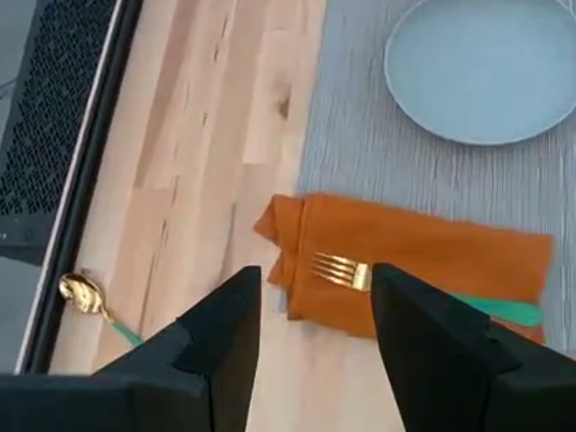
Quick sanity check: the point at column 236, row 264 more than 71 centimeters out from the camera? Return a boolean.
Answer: false
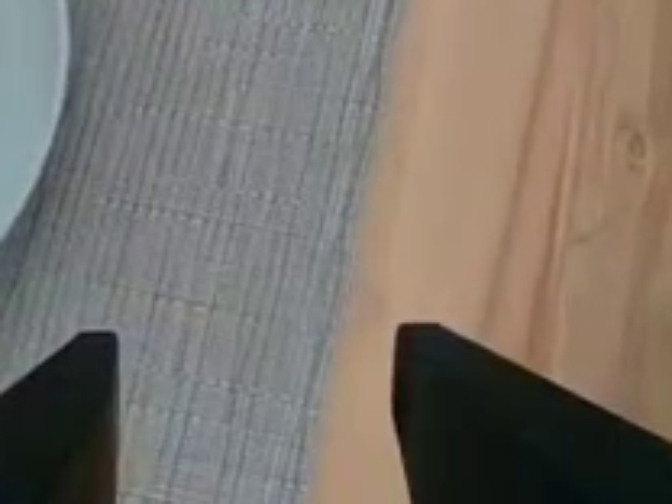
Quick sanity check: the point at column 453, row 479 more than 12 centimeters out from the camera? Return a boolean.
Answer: false
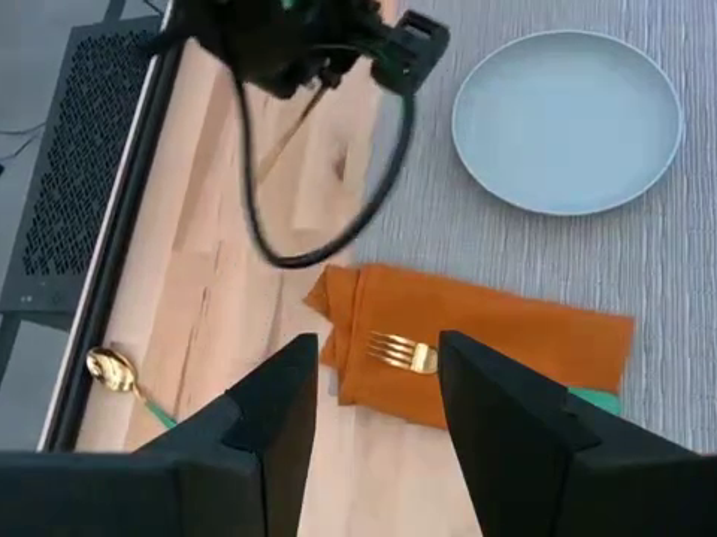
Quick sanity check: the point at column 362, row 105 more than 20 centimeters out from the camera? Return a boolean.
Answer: true
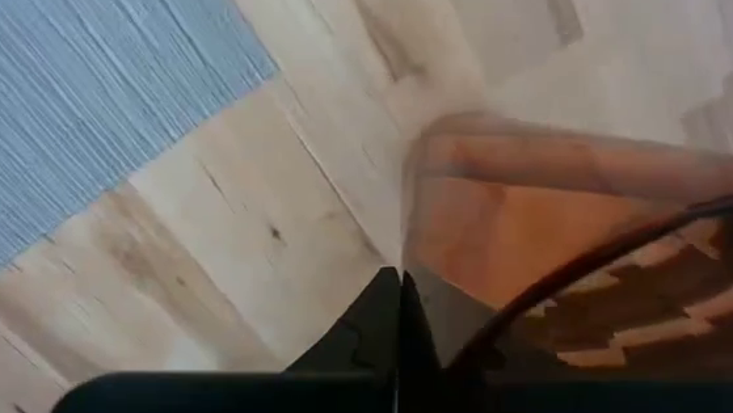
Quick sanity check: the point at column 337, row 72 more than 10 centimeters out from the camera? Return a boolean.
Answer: true
